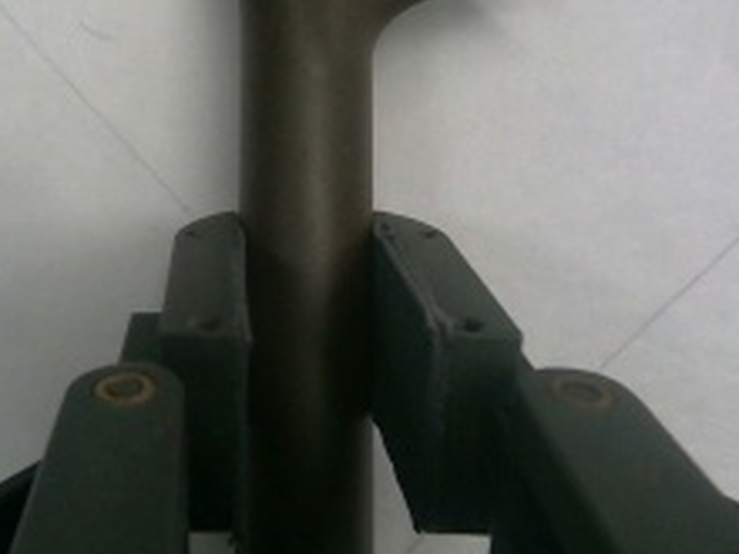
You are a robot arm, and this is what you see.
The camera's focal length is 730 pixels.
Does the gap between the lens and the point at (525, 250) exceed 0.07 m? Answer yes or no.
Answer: Yes
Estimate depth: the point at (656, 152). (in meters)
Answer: 0.130 m from the camera.
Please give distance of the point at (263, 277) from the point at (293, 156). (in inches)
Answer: Roughly 0.6 in in a straight line.
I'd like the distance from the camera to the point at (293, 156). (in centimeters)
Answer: Maybe 8.4 cm.
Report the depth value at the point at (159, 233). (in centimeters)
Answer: It's roughly 11.6 cm from the lens.
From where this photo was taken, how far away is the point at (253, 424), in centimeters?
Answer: 8.6 cm, roughly.
